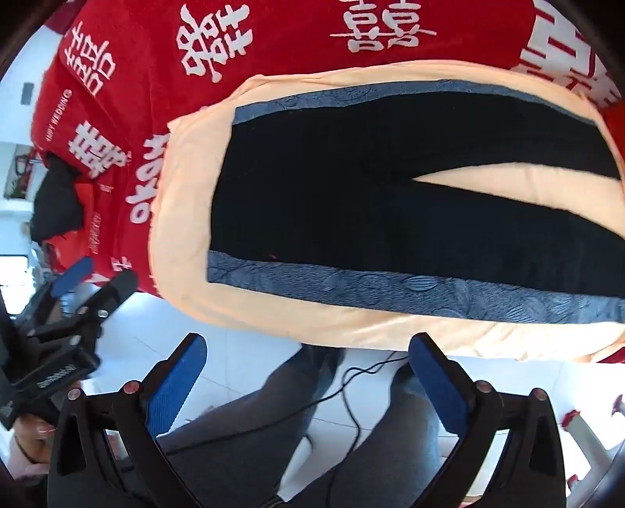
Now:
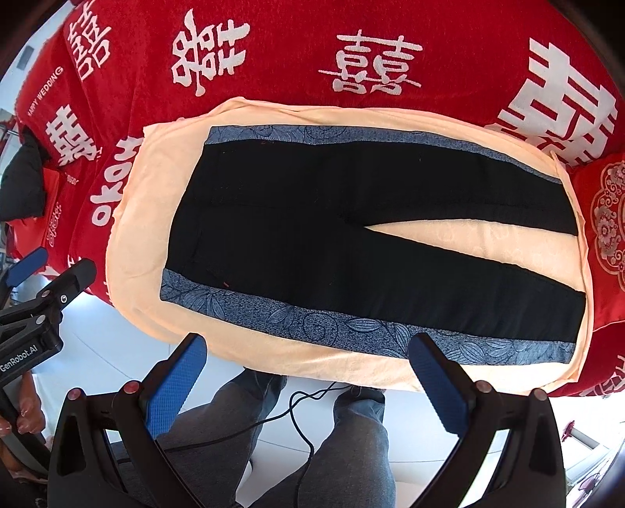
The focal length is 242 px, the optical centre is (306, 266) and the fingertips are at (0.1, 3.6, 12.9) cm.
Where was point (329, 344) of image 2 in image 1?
[385, 307]
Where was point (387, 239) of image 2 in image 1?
[435, 189]
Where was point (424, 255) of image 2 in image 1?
[474, 203]
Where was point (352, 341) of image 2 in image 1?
[410, 303]
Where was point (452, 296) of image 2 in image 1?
[508, 246]
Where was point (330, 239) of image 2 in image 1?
[375, 196]
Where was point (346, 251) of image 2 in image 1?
[393, 206]
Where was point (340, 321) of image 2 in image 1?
[395, 281]
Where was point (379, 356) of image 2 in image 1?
[439, 318]
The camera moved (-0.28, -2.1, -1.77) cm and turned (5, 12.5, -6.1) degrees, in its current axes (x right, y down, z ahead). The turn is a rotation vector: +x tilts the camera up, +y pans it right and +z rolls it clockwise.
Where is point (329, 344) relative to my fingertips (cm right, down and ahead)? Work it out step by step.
In image 1: (385, 307)
Lens distortion: small
With the camera's turn undone = (385, 307) rotated by (-5, -12.5, 6.1) degrees = (325, 332)
Disparity in y = 332 − 344 = -12 px
Pixels from centre = 332 − 266 = 66 px
Depth = (focal length × move down − pixels from centre × move ahead) / disparity = (242 × (-2.1) − 66 × (-1.77)) / (-12) = (-508.2 − (-116.82)) / (-12) = -391.38 / (-12) = 32.6 cm
Right of the camera ≈ 3.2 cm
Down from the camera ≈ 10.8 cm
From the fingertips = (right, down, depth) − fingertips = (3.2, 10.8, 32.6) − (0.1, 3.6, 12.9) = (3.1, 7.2, 19.7) cm
Would the fingertips close on that exact spot? no
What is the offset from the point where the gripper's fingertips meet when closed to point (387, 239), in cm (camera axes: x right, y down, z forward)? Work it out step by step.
In image 1: (435, 189)
Lens distortion: too large to triangulate
Depth by eye ≈ 32.7 cm
Right of the camera ≈ 11.5 cm
Down from the camera ≈ -3.9 cm
From the fingertips = (right, down, depth) − fingertips = (11.5, -3.9, 32.7) − (0.1, 3.6, 12.9) = (11.4, -7.5, 19.8) cm
Would the fingertips close on that exact spot? no
